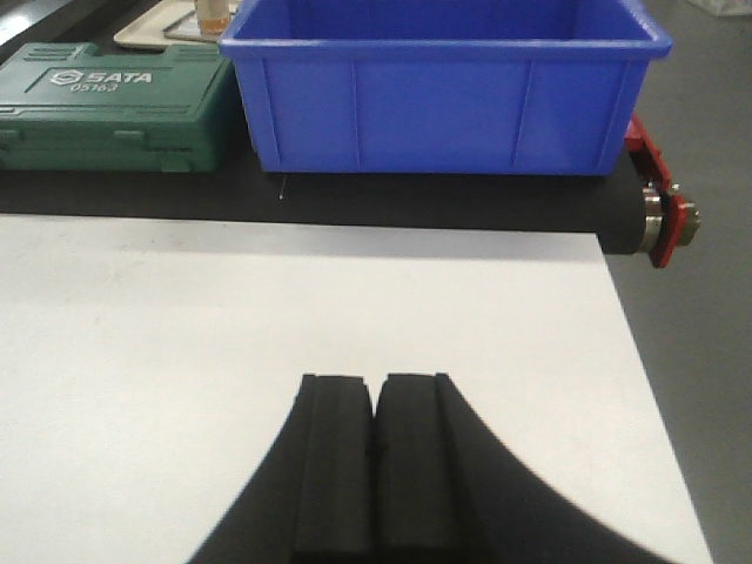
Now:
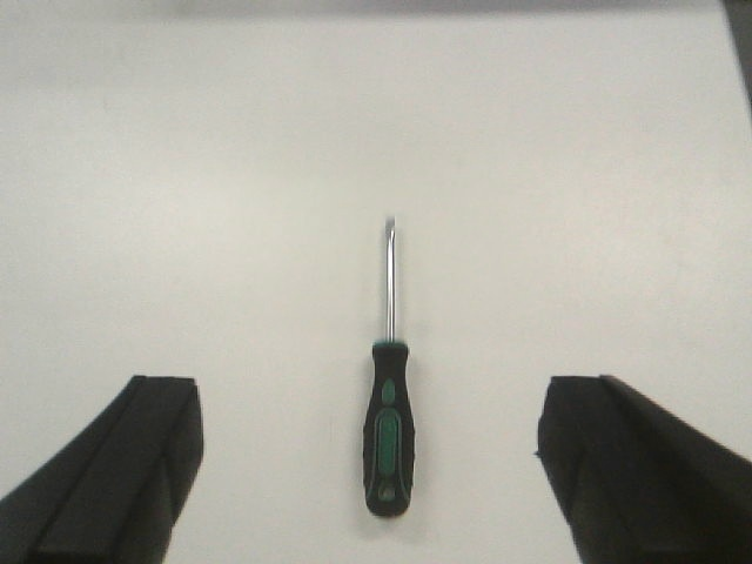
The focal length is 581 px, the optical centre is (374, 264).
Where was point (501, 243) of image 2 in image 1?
hidden
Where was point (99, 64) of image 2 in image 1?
[95, 286]
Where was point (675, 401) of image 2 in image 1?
out of view
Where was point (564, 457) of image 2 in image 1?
on the gripper
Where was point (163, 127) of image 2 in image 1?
[145, 339]
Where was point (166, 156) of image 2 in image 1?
[143, 364]
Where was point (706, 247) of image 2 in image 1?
[612, 451]
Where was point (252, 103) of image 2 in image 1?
[226, 321]
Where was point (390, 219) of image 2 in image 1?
hidden
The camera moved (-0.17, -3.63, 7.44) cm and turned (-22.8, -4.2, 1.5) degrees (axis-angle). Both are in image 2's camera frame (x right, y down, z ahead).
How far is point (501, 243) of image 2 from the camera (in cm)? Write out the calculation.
Match in image 1: hidden, so can't triangulate
Depth by eye ≈ 44.3 cm
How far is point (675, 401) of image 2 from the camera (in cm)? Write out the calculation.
Match in image 1: out of view, so can't triangulate
Depth by eye ≈ 37.9 cm
